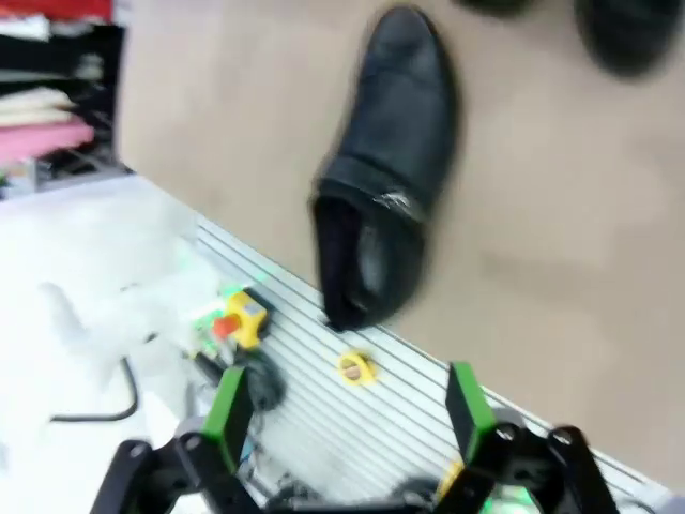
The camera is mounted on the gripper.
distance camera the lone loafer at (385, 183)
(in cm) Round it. Its depth is about 26 centimeters.
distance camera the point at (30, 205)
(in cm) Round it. Its depth is about 128 centimeters.
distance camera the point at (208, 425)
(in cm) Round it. Its depth is about 10 centimeters.
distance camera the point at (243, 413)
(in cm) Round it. Its depth is about 12 centimeters.
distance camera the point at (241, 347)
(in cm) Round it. Its depth is about 77 centimeters.
